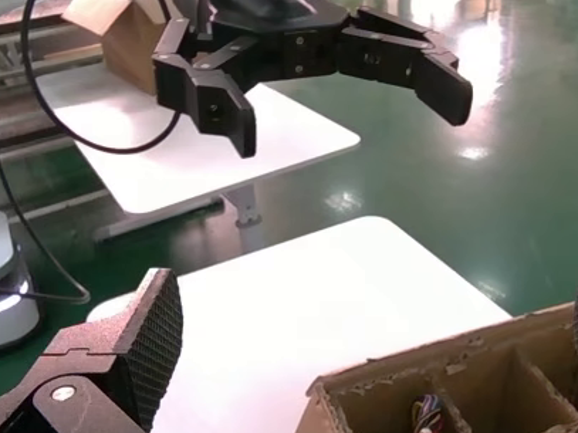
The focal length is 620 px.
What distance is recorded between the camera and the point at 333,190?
250.4cm

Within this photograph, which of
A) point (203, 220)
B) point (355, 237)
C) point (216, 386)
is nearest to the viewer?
point (216, 386)

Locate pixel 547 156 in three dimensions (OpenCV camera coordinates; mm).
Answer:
(1111, -256, 2597)

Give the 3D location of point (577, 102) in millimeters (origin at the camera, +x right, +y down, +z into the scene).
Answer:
(1447, -570, 3033)

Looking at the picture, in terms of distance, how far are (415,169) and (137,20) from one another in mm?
1314

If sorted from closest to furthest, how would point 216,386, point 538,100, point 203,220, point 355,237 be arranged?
1. point 216,386
2. point 355,237
3. point 203,220
4. point 538,100

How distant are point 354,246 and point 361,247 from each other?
0.01 m

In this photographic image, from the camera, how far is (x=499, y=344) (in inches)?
19.81

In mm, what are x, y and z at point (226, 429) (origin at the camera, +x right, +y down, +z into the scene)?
(-75, 258, 742)

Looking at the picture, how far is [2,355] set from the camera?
5.910ft

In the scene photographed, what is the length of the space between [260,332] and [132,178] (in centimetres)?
60.0

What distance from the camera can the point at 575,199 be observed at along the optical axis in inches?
90.29

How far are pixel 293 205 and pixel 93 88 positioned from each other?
874mm

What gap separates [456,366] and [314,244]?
0.59m

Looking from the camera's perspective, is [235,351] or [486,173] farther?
[486,173]

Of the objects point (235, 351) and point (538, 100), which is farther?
point (538, 100)

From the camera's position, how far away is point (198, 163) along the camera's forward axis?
139.8 centimetres

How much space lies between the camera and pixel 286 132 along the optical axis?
4.958 ft

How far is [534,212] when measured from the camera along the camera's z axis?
2.25 m

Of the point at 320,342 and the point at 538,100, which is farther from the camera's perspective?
the point at 538,100

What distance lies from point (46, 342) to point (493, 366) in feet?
5.26

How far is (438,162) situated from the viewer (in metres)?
2.63

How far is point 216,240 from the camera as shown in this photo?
2.20 metres
